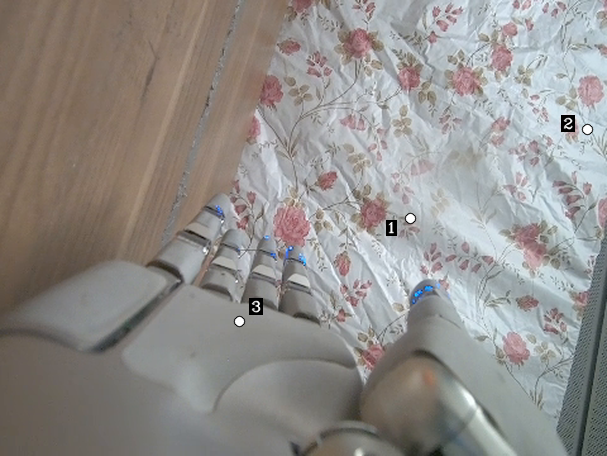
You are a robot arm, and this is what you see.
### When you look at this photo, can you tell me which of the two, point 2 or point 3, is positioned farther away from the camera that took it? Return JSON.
{"value": "point 2"}

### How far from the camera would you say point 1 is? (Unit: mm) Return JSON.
{"value_mm": 603}

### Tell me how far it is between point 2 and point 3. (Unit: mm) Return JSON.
{"value_mm": 903}

